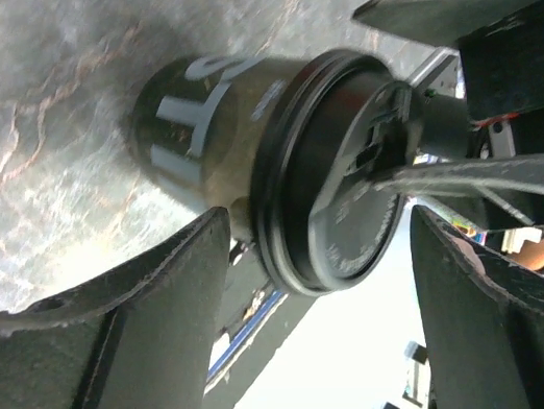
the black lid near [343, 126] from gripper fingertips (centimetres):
3
